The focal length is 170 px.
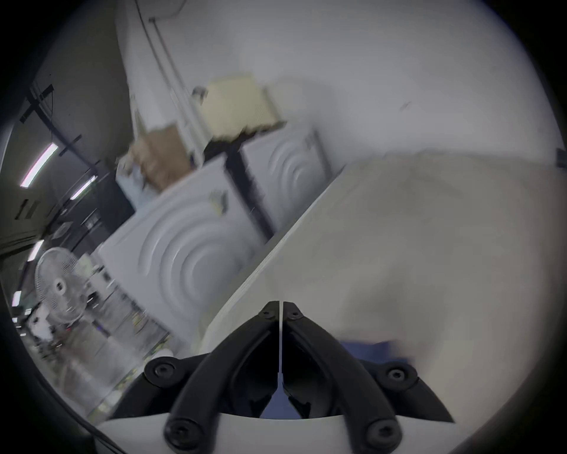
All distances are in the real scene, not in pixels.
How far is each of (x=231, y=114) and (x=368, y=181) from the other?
872 millimetres

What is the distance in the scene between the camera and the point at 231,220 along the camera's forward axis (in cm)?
66.3

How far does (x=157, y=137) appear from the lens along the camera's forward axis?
0.463 m

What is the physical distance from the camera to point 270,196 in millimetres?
788

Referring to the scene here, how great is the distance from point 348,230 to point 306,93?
1014 millimetres

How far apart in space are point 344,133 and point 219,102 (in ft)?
2.670

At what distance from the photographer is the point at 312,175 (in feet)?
3.305

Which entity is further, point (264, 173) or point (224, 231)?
point (264, 173)

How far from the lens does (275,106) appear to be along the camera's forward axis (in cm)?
110.5

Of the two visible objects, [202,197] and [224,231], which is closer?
[202,197]

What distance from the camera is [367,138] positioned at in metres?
0.865

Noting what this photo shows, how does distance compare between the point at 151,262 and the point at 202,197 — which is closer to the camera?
the point at 151,262

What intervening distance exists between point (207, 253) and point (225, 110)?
0.844 m

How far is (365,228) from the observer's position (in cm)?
43.5

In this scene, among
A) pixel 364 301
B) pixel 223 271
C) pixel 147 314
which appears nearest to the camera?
pixel 364 301

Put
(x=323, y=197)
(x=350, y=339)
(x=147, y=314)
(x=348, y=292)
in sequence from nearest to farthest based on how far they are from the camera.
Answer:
(x=350, y=339), (x=348, y=292), (x=147, y=314), (x=323, y=197)

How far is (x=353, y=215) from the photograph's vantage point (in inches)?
20.13

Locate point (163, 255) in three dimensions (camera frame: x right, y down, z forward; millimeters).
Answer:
(-415, 95, 480)

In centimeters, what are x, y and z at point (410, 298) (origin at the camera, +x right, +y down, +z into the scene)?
(22.7, 12.8, 22.8)

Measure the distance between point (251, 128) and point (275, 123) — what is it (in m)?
0.361

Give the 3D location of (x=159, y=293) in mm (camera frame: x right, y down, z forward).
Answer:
(-441, 231, 462)

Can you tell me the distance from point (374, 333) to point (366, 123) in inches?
41.46

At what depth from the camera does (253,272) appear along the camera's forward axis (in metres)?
0.536
